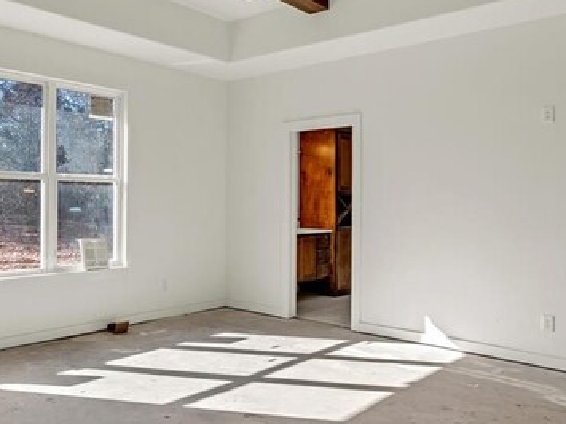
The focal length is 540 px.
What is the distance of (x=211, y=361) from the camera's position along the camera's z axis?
13.9 feet

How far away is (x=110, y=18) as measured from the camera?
4324 mm

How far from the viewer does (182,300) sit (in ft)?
19.1

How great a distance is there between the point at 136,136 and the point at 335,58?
211 centimetres

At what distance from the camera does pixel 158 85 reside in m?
5.52

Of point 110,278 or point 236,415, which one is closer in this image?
point 236,415

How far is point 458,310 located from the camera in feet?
15.6

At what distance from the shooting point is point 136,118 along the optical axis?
530 centimetres

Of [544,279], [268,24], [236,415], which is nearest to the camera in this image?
[236,415]

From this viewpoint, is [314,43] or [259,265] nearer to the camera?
[314,43]

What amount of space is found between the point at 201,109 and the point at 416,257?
281cm

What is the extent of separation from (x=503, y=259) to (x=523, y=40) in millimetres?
1717

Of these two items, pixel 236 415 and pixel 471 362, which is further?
pixel 471 362

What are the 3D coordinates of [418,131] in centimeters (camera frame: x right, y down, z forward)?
(118, -72, 496)

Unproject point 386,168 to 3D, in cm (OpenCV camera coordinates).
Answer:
(94, -41, 515)

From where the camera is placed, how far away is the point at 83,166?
494 centimetres

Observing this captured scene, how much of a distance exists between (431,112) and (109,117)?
301cm

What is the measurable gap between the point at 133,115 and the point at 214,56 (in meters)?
1.00

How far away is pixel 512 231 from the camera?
4.50m

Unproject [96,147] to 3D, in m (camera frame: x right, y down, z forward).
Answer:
(-1.82, -0.63, 5.05)

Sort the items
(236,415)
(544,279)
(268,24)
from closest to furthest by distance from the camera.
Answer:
(236,415) → (544,279) → (268,24)

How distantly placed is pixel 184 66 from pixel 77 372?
10.7ft

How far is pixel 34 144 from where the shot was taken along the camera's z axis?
4.55m
